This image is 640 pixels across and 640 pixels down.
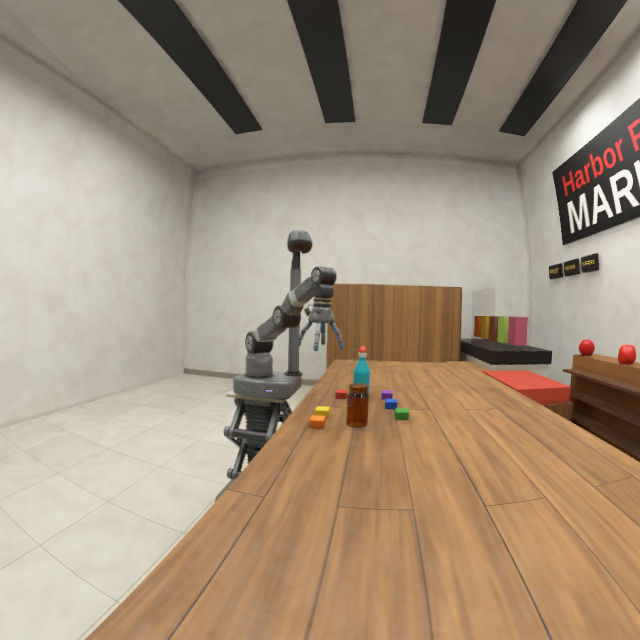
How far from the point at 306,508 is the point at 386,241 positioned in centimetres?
471.6

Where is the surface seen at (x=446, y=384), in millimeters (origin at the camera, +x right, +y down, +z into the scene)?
(652, 333, 1472)

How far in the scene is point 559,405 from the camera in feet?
5.468

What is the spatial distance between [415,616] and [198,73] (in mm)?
4225

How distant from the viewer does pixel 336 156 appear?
4.879 metres

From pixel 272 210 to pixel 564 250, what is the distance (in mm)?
4698

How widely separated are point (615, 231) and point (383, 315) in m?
2.975

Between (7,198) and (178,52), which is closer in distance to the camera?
(7,198)

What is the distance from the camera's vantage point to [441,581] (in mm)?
282

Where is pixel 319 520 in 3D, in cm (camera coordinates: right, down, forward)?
(-0.1, 34.1, 44.7)

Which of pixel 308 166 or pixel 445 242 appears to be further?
pixel 308 166

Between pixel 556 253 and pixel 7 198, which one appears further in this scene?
pixel 556 253

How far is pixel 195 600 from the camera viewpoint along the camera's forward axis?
242 mm

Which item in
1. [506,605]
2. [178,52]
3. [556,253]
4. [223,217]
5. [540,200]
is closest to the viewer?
[506,605]

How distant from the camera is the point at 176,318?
203.15 inches

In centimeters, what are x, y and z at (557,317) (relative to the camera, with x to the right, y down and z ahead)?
(341.5, -3.6, 350.8)

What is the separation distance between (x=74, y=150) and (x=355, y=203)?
4286mm

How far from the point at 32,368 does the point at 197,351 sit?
10.577ft

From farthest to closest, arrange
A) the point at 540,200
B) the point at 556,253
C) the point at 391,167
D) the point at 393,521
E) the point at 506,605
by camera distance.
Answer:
the point at 391,167 > the point at 540,200 > the point at 556,253 > the point at 393,521 > the point at 506,605

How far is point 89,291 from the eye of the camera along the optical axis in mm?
3134

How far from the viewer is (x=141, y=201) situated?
394.9 centimetres

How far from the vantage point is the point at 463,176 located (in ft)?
14.832

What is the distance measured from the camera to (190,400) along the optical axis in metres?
3.766
